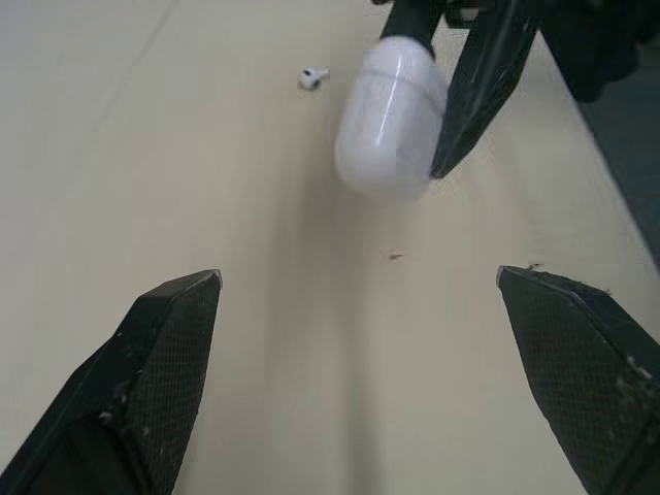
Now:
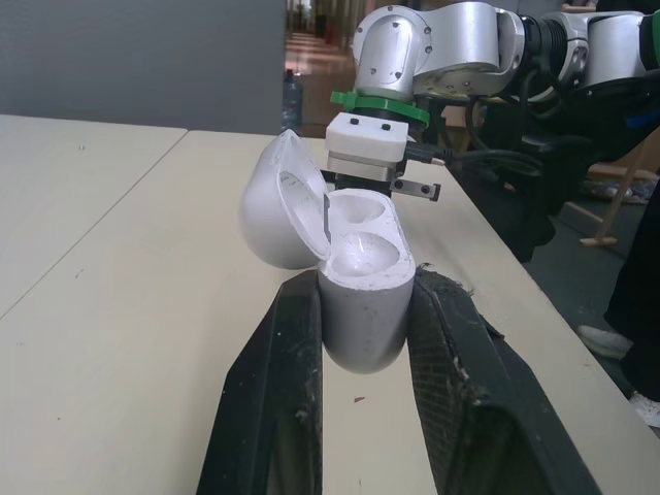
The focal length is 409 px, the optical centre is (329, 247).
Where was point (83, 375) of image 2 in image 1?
[154, 230]
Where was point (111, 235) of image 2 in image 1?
[155, 84]
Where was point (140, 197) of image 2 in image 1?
[177, 36]
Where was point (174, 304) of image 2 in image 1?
[226, 162]
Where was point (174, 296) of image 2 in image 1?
[225, 153]
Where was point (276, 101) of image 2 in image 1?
out of view
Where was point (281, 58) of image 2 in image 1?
out of view
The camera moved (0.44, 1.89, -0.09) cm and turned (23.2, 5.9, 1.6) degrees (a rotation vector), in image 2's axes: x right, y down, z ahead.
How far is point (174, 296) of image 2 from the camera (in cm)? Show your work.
Match in image 1: (225, 153)
Lens distortion: small
Corrected for the turn = (225, 153) rotated by (-23.2, -5.9, -1.6) degrees = (179, 324)
Parallax in y = 324 - 296 = 28 px
Pixels from centre = 324 - 247 = 77 px
Depth = (focal length × move down - pixels from centre × move ahead) / parallax = (409 × 1.89 - 77 × (-0.09)) / 28 = (773.01 - (-6.93)) / 28 = 779.94 / 28 = 27.9 cm
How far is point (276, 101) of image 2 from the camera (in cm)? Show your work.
Match in image 1: out of view, so can't triangulate
Depth by eye ≈ 74.6 cm
